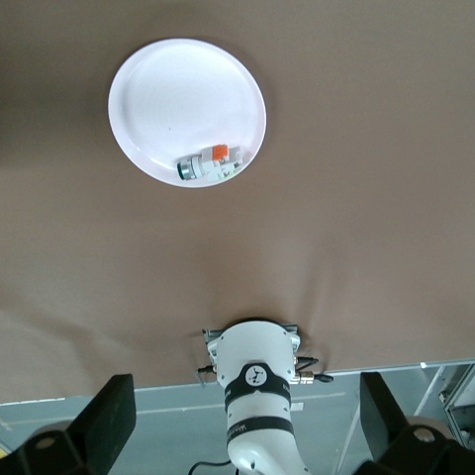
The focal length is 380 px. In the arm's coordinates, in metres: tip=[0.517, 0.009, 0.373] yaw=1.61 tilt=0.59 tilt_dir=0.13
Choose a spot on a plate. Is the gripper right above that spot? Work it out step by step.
Plate: pixel (183, 96)
Where the gripper would land: (239, 85)
Offset right in the image ≈ -0.066 m
Offset up in the image ≈ -0.011 m
Image right, in the arm's axes = (cos(yaw), sin(yaw)) = (cos(1.61), sin(1.61)) = (-0.039, 0.999)
Image up, in the arm's axes = (-sin(yaw), cos(yaw)) = (-0.999, -0.039)
Move = offset right × image right + offset up × image up = -0.066 × (-0.039, 0.999) + (-0.011) × (-0.999, -0.039) = (0.014, -0.066) m
New position = tip + move = (0.517, 0.009) + (0.014, -0.066) = (0.531, -0.057) m
Distance to move = √(0.014² + (-0.066)²) = 0.067 m
Lined up (within 0.02 m)? 0.067 ≥ 0.02, so no
